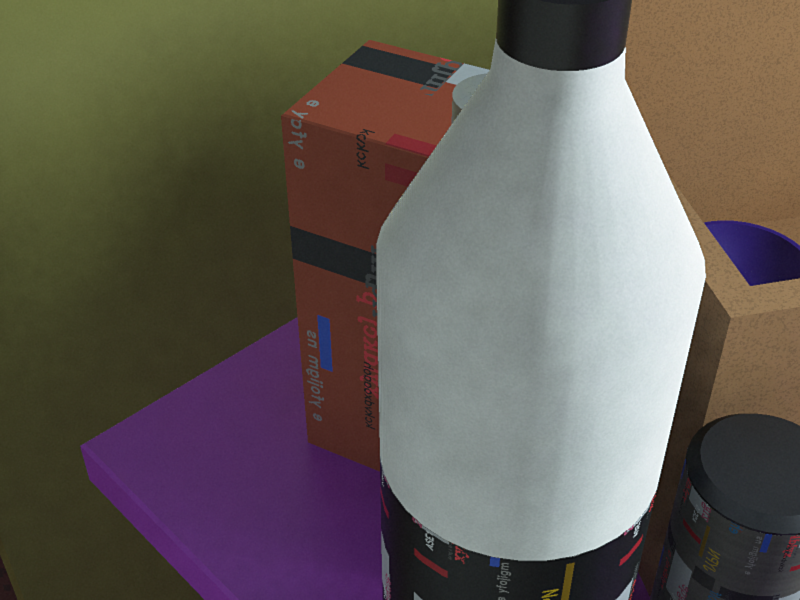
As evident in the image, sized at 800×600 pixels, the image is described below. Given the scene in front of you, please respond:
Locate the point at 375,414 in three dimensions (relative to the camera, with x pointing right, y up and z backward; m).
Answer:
(-0.011, -0.053, -0.516)

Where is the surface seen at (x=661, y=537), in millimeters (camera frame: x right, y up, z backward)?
(110, -100, -463)

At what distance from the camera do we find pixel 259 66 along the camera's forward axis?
757 millimetres

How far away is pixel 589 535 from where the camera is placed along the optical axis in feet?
1.025

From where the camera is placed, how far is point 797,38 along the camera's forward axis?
1.994 feet

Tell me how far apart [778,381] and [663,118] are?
10.21 inches

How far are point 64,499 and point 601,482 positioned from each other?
0.619 metres

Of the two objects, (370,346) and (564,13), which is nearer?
(564,13)

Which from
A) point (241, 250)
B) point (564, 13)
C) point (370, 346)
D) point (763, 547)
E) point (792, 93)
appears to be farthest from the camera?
point (241, 250)

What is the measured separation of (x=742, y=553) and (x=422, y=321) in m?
0.159

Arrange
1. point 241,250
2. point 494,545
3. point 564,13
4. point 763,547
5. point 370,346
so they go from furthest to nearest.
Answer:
point 241,250
point 370,346
point 763,547
point 494,545
point 564,13

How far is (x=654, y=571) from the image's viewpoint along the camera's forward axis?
47.7cm

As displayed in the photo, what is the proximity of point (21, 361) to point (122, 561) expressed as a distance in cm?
25.0

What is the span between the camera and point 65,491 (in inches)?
32.43

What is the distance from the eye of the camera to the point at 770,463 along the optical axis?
370mm

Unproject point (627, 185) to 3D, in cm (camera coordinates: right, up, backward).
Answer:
(5.4, 2.7, -26.0)

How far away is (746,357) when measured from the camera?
38.7 centimetres

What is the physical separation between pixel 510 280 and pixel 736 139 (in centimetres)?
42.8

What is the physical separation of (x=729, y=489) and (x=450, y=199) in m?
0.159

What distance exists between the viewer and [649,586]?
1.593 feet

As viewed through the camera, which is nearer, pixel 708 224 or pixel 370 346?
pixel 370 346

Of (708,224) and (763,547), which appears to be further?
(708,224)

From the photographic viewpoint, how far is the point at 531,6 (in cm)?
23.9
